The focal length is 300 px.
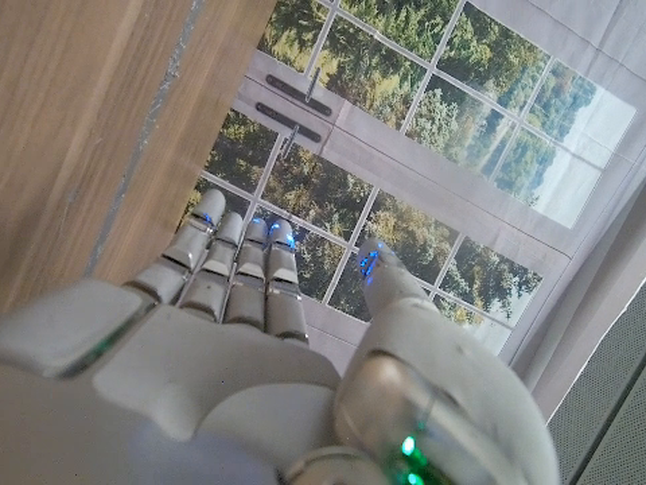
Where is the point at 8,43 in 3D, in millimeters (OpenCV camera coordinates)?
(-135, -79, 120)

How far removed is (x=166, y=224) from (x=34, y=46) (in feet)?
1.091

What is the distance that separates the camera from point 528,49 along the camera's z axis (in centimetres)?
58.9

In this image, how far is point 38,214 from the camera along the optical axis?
0.582 ft

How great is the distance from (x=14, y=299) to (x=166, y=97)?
0.640ft

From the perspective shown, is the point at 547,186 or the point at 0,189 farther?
the point at 547,186

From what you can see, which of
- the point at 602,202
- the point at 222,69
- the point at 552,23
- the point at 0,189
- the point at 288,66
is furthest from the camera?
the point at 602,202

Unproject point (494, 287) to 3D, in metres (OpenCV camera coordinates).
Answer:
(0.344, 0.086, 0.645)

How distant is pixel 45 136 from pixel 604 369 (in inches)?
64.67

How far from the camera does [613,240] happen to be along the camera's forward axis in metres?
0.660

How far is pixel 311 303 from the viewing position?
0.583 metres

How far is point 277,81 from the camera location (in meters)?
0.522

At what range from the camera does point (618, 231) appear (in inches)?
25.98

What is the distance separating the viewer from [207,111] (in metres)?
0.408

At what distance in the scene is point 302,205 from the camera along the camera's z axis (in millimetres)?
555

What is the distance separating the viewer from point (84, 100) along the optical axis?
0.574ft

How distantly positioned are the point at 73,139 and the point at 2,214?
0.190 ft

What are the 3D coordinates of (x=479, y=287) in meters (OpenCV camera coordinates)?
(0.313, 0.085, 0.641)

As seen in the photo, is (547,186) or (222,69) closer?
(222,69)

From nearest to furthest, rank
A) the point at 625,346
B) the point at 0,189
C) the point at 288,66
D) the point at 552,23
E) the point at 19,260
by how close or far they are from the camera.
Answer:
1. the point at 0,189
2. the point at 19,260
3. the point at 288,66
4. the point at 552,23
5. the point at 625,346

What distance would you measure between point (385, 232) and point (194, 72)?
1.333ft

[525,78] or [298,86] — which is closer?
[298,86]
